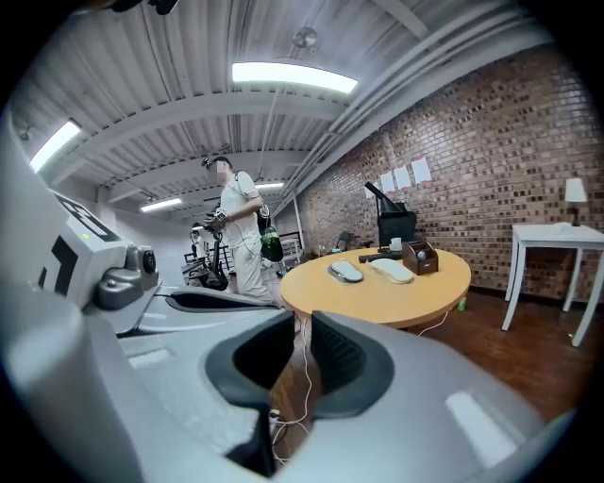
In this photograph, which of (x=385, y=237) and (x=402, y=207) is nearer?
(x=402, y=207)

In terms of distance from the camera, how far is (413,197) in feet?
5.19

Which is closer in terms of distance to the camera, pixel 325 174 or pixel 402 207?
pixel 402 207

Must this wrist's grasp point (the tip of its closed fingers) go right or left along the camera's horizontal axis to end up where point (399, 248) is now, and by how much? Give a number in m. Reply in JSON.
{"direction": "right", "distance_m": 0.660}

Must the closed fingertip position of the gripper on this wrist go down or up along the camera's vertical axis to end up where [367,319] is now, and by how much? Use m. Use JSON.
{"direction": "down", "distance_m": 0.154}

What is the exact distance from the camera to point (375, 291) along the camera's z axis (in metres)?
0.47

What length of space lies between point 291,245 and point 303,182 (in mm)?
2140

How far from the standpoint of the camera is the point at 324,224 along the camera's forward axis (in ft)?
12.81

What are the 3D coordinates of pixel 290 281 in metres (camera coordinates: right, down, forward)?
(-0.077, 0.220, 0.753)

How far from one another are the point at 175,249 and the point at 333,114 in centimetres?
665.0

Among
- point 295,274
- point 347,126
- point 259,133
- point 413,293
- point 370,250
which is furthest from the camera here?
point 259,133

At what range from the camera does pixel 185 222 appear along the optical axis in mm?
4678

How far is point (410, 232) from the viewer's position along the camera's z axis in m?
1.46

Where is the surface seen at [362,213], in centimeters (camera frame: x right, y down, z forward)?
(110.3, -51.9, 254.3)

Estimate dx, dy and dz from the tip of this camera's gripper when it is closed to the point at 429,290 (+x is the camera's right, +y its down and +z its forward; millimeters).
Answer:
(416, 107, 254)

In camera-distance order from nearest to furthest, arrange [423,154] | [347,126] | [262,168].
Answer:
[423,154] < [347,126] < [262,168]

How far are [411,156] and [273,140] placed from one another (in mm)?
2573

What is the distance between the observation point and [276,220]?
580.3cm

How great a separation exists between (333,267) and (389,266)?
0.918 feet

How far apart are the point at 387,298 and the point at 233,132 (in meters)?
3.12

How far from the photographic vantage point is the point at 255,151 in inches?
110.48

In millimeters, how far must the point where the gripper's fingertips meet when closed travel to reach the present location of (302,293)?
496

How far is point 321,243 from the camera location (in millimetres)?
4284

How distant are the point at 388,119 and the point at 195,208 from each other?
630.9 centimetres

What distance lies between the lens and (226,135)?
2.06m

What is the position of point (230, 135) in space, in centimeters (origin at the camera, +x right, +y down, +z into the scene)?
(-135.7, -195.5, 209.4)
